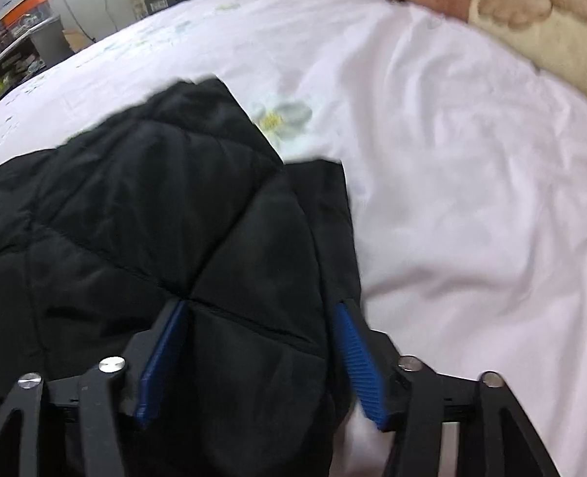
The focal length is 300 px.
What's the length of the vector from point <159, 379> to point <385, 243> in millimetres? approximately 143 millimeters
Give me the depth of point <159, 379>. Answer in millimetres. approximately 75 millimeters
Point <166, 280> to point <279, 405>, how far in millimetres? approximately 73 millimeters
